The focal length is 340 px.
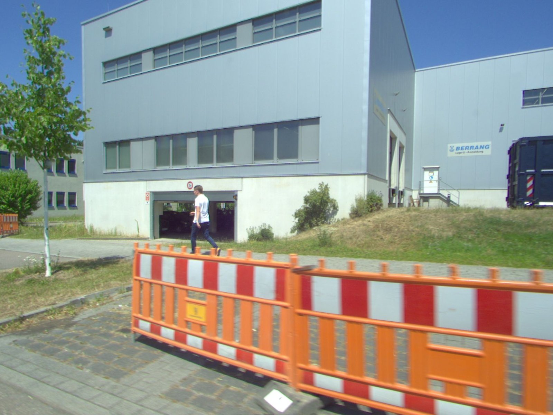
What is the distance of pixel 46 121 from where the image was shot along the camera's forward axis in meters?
6.20

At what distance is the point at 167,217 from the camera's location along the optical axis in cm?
2445

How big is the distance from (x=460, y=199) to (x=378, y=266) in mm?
24257

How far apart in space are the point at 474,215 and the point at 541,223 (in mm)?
1767

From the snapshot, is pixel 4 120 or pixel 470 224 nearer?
pixel 4 120

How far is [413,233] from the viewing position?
35.6 feet

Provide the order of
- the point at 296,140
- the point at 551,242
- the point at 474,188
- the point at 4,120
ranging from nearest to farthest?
the point at 4,120 < the point at 551,242 < the point at 296,140 < the point at 474,188

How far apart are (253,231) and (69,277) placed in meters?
9.47

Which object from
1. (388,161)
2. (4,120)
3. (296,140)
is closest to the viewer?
(4,120)

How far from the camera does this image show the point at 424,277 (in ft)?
21.2

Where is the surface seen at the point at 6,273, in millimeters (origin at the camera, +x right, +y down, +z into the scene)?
(-5915, 1389, 7142)

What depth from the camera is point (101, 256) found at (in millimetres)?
9541

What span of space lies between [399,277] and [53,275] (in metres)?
6.81

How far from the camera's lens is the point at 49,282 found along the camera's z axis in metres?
6.16

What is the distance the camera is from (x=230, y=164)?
16785 mm

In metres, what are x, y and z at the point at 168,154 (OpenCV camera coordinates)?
(-6.61, -3.15, 20.57)

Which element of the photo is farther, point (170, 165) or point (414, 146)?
point (414, 146)

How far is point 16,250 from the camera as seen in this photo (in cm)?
1120

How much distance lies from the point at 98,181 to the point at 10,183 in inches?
195

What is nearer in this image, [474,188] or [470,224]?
[470,224]

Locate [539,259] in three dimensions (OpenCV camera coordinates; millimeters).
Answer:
(5695, 1083, 7641)

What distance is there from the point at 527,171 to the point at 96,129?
1349 cm

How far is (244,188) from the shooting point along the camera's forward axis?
16260 mm
